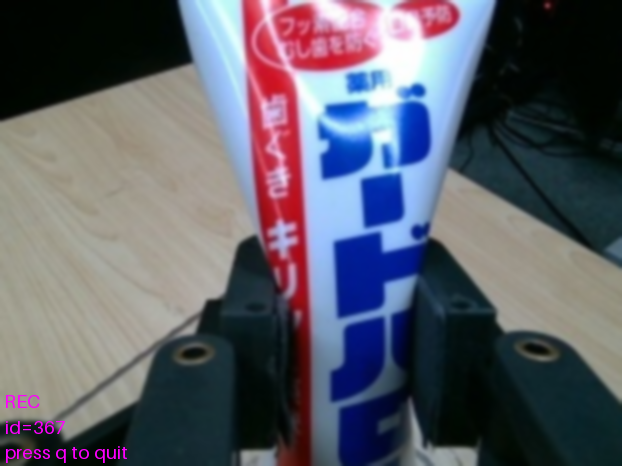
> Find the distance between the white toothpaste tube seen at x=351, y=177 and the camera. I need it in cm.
approximately 7.7 cm
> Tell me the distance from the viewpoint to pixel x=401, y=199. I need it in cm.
approximately 7.9 cm
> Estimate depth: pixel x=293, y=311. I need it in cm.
approximately 8.2 cm
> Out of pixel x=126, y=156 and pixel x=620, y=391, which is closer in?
pixel x=620, y=391
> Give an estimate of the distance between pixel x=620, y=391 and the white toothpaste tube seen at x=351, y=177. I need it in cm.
approximately 26.2 cm
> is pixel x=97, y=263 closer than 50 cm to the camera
yes
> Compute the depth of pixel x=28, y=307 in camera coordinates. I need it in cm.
approximately 29.0 cm
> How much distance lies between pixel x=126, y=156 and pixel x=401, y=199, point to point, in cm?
approximately 37.2 cm
